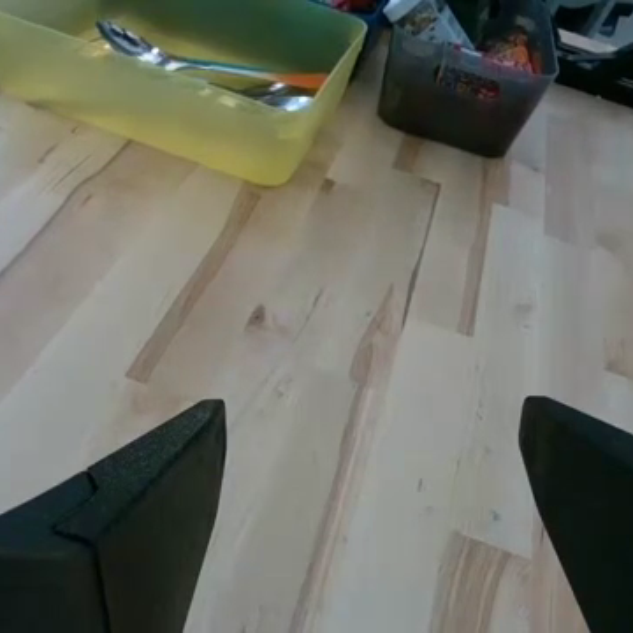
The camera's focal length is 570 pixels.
Would the dark bin near 470,122 get closer to the centre if the camera's view shifted left? No.
Suppose the lens faces north horizontally: is the yellow bin near 57,64 more to the east or west of the image centre? West.
If the right half of the photo were blacked out, could you still see the dark bin near 470,122? No.
